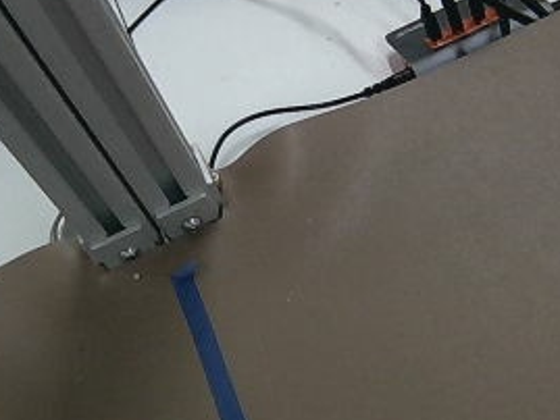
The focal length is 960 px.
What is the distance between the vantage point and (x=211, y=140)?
63.2cm

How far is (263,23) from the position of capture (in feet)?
2.204

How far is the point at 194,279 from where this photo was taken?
1.500ft

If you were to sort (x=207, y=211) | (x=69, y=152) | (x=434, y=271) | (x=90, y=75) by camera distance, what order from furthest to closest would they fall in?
(x=207, y=211) → (x=434, y=271) → (x=69, y=152) → (x=90, y=75)

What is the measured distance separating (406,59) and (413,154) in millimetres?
143

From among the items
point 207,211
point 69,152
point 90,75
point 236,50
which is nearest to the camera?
point 90,75

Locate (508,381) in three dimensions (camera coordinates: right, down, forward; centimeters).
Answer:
(9.5, 7.1, 39.7)

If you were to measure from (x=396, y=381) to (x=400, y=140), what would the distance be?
12.3 centimetres

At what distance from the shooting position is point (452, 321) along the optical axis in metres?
0.416

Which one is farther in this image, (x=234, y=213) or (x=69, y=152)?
(x=234, y=213)

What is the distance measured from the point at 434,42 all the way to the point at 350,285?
0.217 metres

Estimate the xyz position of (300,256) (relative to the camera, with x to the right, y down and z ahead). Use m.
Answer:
(0.010, 0.022, 0.450)

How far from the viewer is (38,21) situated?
342 millimetres

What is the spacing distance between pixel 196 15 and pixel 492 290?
35.8cm

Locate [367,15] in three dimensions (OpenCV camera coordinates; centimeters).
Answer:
(6.0, -13.3, 65.1)

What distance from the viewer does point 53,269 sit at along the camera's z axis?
0.479m

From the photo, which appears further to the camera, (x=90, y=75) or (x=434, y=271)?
(x=434, y=271)

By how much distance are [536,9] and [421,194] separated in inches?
5.56

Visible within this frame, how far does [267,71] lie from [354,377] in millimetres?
290

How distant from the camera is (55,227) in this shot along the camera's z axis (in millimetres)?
578

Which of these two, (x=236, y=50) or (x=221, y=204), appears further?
(x=236, y=50)

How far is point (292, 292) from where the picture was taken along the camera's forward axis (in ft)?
1.451

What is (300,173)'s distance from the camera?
47.2cm
